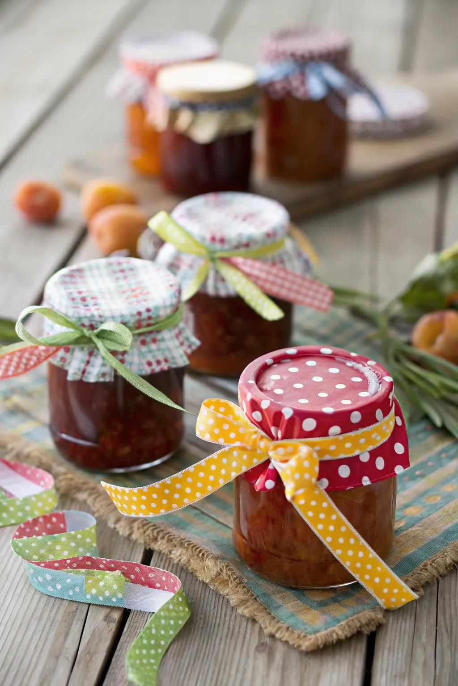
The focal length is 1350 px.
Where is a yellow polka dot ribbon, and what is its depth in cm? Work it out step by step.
Pixel: (292, 478)
Edges: (102, 483), (415, 596)
Size in the image = √((415 − 102)² + (596 − 483)²) = 333 px
Real size ≈ 15.0 cm
Distance from the camera = focal length × real size / size in the image = 1350 × 15.0 / 333 = 60.8 cm
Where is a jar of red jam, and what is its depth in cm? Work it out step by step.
Pixel: (346, 479)
Edges: (298, 587), (333, 348)
Size in the image = √((333 − 298)² + (587 − 348)²) = 242 px
Real size ≈ 11.0 cm
Distance from the camera = focal length × real size / size in the image = 1350 × 11.0 / 242 = 61.4 cm
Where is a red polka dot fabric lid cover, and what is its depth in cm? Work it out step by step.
Pixel: (324, 412)
Edges: (244, 370), (408, 455)
Size in the image = √((408 − 244)² + (455 − 370)²) = 185 px
Real size ≈ 8.4 cm
Distance from the camera = focal length × real size / size in the image = 1350 × 8.4 / 185 = 61.3 cm
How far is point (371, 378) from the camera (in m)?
0.630
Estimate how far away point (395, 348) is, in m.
0.808
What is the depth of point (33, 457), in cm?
72.8
